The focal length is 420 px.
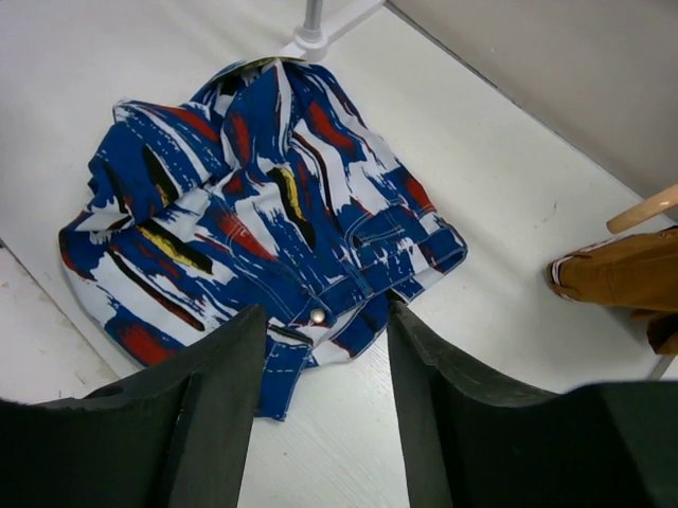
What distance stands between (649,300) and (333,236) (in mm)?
345

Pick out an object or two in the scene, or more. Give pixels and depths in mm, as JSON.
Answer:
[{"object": "waistband button", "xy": [316, 315], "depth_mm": 493}]

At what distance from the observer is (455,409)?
0.063m

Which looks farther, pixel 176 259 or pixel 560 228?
pixel 560 228

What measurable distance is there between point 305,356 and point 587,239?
44.2 centimetres

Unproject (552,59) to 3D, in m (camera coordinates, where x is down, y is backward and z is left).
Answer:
(-0.300, -0.629, -0.321)

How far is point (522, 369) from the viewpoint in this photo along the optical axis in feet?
1.695

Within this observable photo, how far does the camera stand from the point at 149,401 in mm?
65

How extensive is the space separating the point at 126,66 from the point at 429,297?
55.7cm

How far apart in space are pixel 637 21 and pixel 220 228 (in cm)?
58.2

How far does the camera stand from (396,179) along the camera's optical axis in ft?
1.939

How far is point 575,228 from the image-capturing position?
0.608 metres

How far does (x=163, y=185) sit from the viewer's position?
0.463 m

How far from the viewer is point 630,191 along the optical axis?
0.649 metres

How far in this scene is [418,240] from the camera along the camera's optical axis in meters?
0.544

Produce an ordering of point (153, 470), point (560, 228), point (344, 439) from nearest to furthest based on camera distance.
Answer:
1. point (153, 470)
2. point (344, 439)
3. point (560, 228)

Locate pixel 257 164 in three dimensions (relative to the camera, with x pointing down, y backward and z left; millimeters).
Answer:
(-120, -541, 108)

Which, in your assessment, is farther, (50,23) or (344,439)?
(50,23)
